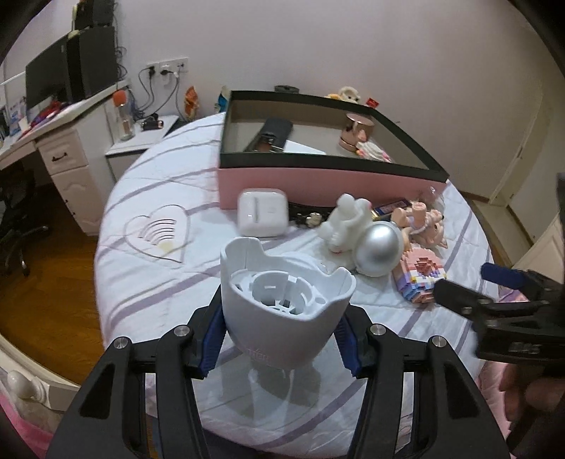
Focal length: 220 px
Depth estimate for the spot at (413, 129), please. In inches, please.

approx. 47.7 inches

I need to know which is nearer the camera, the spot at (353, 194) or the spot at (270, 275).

the spot at (270, 275)

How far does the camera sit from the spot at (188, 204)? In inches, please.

approx. 7.7 inches

